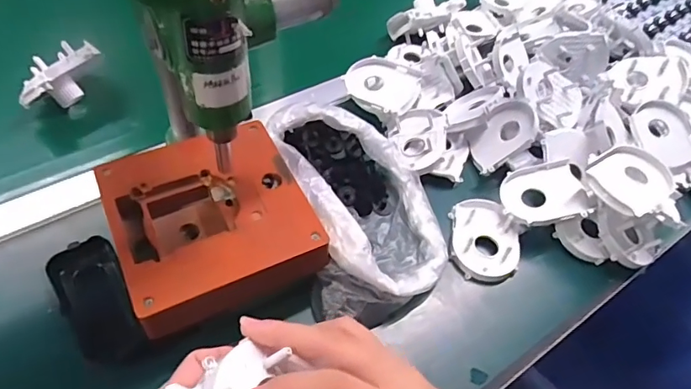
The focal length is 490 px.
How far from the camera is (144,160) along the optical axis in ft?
1.367

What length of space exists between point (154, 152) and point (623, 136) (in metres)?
0.492

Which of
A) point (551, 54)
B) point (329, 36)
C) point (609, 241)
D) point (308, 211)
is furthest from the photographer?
point (329, 36)

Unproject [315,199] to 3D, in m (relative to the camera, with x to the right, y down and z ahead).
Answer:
(-0.026, 0.004, 0.431)

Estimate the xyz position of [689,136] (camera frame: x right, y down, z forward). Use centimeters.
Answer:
(38.1, -6.4, 54.3)

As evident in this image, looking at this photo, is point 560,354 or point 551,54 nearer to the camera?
point 551,54

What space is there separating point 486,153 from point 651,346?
1.802 ft

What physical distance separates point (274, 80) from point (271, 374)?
1.100 m

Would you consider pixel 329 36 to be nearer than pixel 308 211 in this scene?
No

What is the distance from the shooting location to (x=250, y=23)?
0.304 metres

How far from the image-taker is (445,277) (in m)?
0.458

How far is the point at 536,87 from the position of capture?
527mm

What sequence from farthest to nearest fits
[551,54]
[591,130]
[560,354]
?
1. [560,354]
2. [551,54]
3. [591,130]

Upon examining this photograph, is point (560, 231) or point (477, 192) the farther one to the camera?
point (477, 192)

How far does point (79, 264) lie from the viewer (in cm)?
41.2

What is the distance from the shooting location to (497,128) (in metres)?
0.536

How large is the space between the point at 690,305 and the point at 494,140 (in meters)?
0.472

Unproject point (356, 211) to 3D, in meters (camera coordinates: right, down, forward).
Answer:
(0.011, 0.017, 0.490)

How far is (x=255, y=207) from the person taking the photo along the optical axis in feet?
1.323

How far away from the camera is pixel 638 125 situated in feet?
1.812

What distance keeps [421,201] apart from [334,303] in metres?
0.145

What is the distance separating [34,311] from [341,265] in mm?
260

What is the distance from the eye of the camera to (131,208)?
0.400 m
